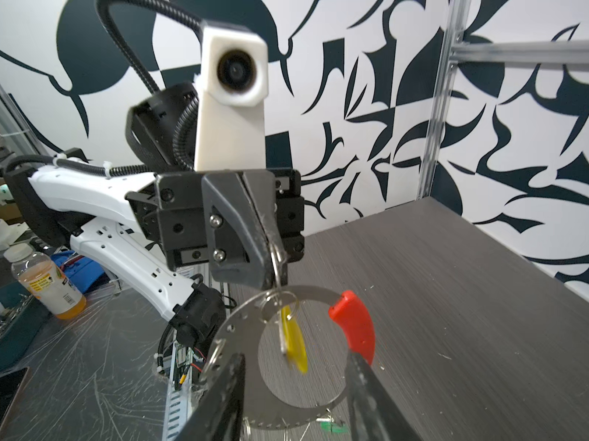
Does the camera see point (15, 170) at a greater distance than point (427, 407)? Nope
What's the distance from my viewpoint to point (156, 95)? (Unit: cm) A rough figure will do. Digits only. 20
Looking at this photo, what's the depth of point (512, 73)? (Unit: cm) A rough figure will do. Digits only. 56
